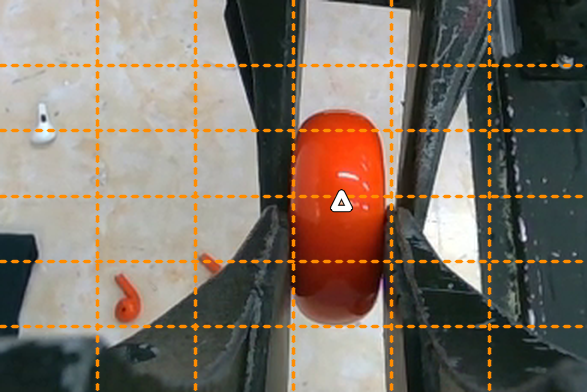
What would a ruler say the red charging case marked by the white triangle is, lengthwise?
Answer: 46 mm
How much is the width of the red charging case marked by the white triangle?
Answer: 20 mm
